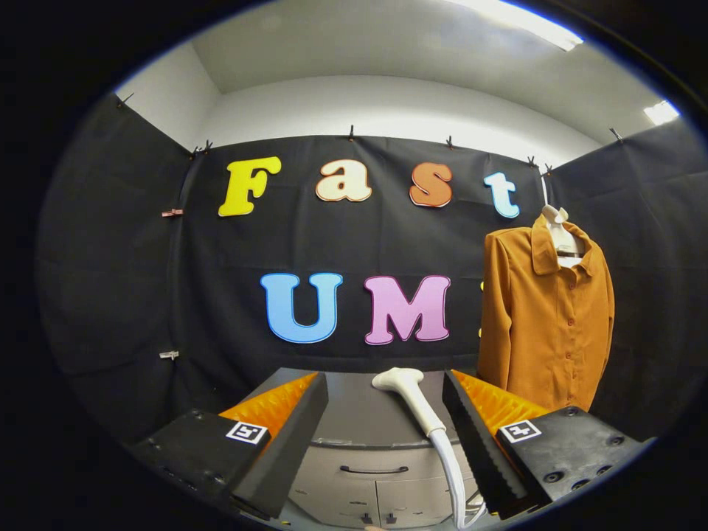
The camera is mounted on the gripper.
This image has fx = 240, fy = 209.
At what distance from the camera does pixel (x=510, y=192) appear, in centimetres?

Roughly 102.2cm from the viewpoint.

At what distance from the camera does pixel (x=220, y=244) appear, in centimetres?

Roughly 94.7cm from the viewpoint.

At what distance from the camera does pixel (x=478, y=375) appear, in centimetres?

Roughly 47.8cm from the viewpoint.

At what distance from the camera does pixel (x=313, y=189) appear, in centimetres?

Roughly 98.8cm from the viewpoint.

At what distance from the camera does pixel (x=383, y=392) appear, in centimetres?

Roughly 45.3cm from the viewpoint.

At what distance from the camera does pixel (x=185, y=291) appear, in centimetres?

Roughly 91.5cm from the viewpoint.

